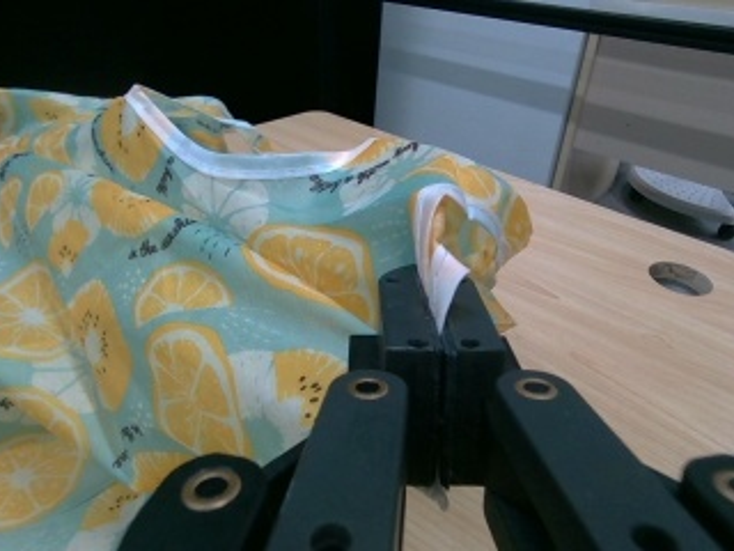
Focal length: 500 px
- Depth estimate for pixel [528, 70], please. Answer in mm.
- I'd estimate 1412 mm.
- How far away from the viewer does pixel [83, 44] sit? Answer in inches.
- Its depth is about 42.1 in.
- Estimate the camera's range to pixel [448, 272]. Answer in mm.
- I'd say 97 mm.
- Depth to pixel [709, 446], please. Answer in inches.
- Looks like 10.8 in.
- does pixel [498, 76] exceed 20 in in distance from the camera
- yes
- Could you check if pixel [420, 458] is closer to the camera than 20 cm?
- yes
